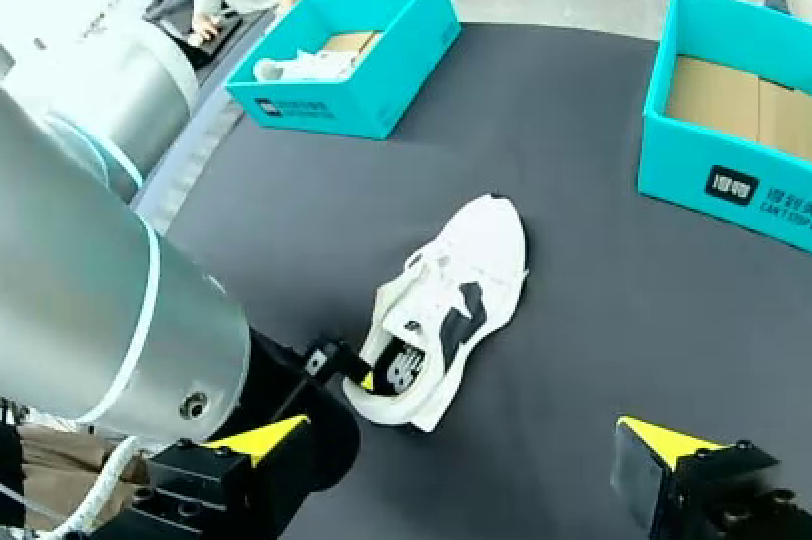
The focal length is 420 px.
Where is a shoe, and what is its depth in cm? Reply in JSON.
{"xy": [459, 289], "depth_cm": 43.5}
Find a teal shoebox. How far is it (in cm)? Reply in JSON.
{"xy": [765, 100], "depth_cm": 47.8}
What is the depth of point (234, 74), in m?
0.69
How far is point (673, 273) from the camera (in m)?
0.44
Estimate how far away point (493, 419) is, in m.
0.44
